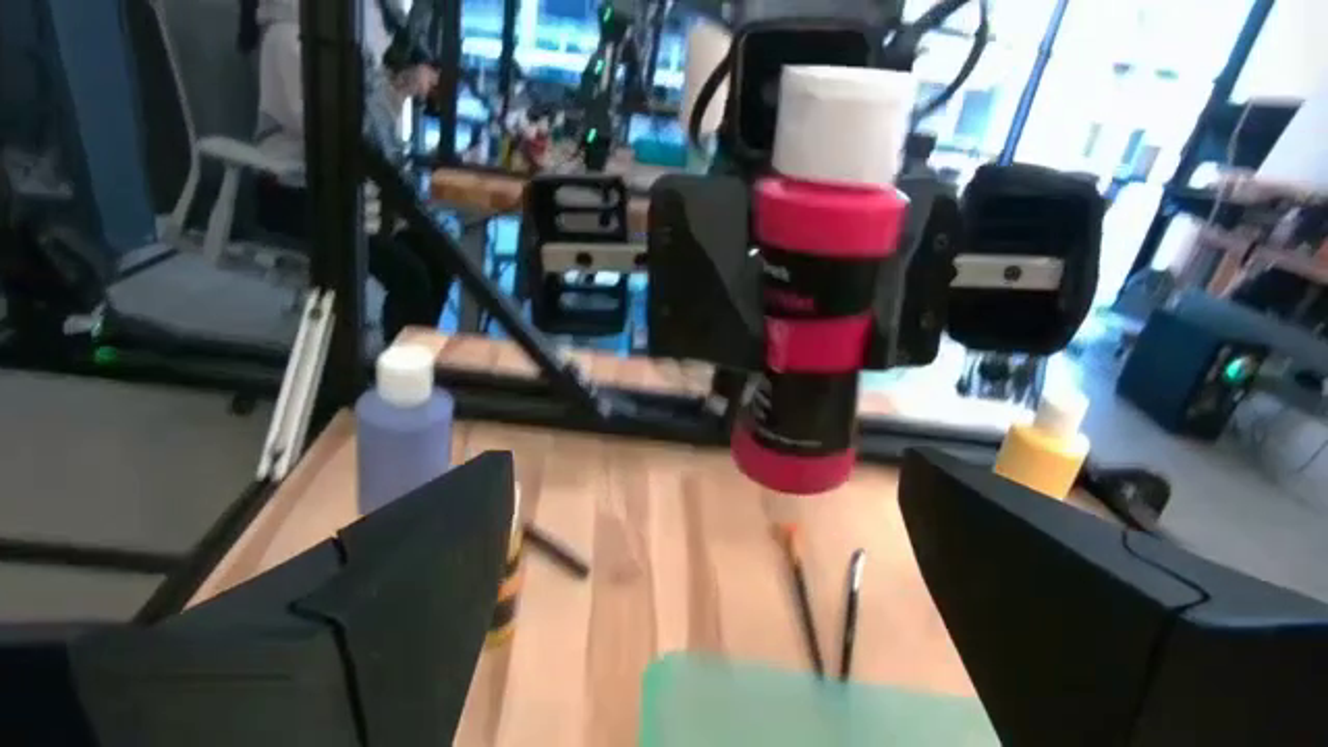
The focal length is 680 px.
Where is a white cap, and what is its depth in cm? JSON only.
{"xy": [845, 104], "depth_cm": 12.9}
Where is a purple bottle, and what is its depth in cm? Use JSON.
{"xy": [403, 407], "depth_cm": 34.9}
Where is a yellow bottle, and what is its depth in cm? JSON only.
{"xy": [1044, 447], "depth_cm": 44.8}
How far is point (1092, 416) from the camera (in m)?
3.080
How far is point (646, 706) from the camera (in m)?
0.318
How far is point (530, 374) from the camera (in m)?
0.671
